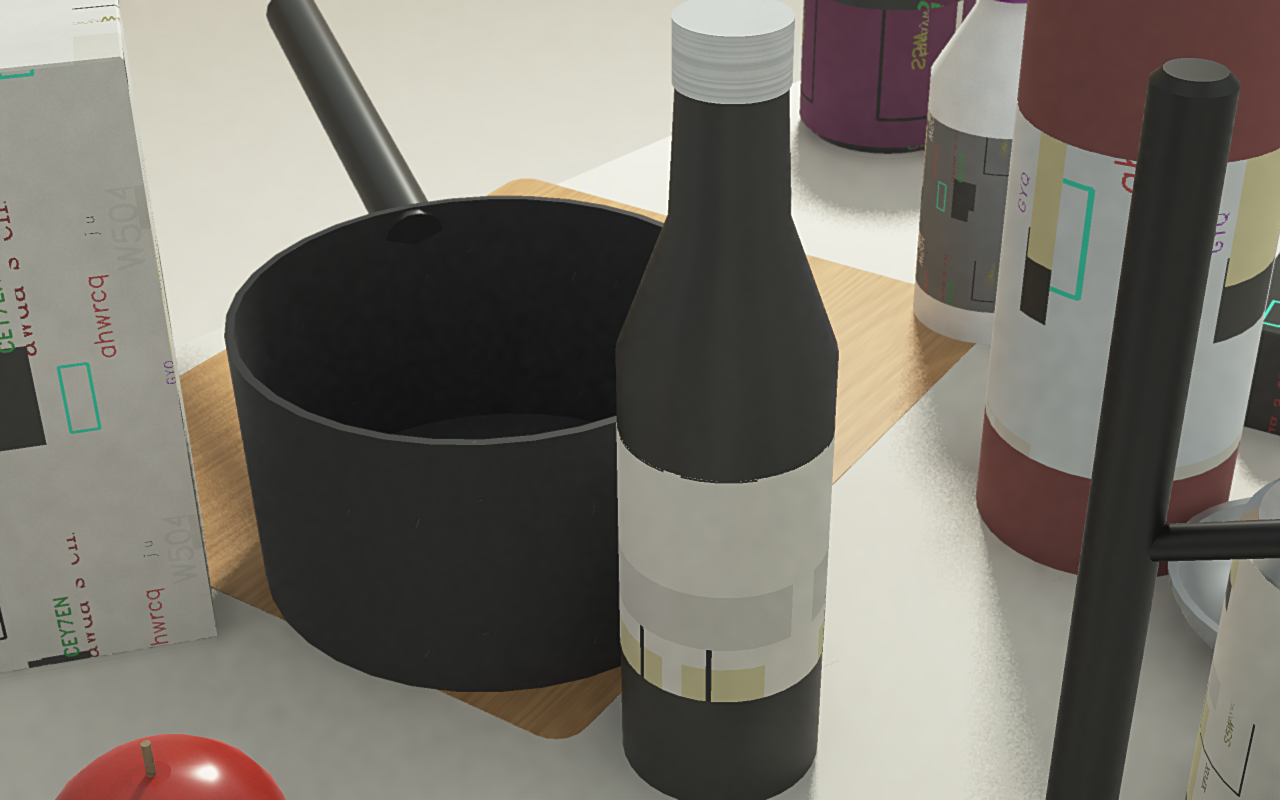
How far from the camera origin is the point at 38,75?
502 millimetres

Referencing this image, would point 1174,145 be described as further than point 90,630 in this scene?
No

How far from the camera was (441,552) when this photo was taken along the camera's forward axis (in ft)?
1.82

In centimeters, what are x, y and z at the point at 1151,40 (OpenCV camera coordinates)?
(14.9, -10.5, 53.6)

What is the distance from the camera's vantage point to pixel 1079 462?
2.017 feet

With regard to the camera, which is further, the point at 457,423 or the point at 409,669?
the point at 457,423

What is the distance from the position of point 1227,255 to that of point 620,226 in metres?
0.21

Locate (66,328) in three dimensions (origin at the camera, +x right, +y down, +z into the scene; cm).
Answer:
(-16.8, -2.1, 54.1)

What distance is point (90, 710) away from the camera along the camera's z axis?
1.906 ft

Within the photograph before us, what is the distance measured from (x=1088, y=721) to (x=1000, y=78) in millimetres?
403

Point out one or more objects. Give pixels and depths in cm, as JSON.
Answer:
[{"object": "bottle", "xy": [725, 435], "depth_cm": 47.5}]

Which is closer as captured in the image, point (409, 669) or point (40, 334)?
point (40, 334)

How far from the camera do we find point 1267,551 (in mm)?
331

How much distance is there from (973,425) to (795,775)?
8.53 inches

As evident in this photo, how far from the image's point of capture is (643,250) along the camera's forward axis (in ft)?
2.19

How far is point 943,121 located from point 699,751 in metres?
0.31

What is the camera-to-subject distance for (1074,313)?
1.937ft

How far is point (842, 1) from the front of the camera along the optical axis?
35.65 inches
